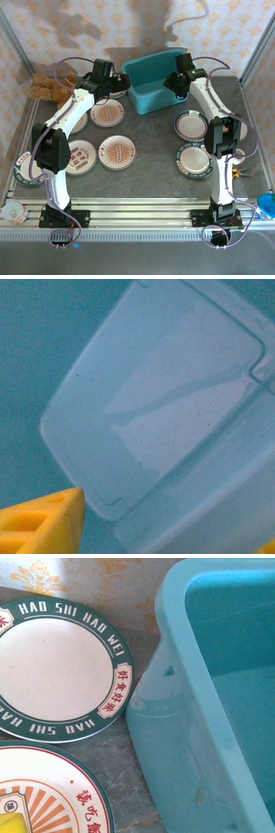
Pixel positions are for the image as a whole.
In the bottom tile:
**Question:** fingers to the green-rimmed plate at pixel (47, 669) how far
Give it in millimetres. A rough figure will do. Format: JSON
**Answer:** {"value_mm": 269}

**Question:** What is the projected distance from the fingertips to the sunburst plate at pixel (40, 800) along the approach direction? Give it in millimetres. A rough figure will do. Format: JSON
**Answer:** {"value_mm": 136}

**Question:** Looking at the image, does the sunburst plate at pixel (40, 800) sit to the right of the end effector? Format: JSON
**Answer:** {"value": false}

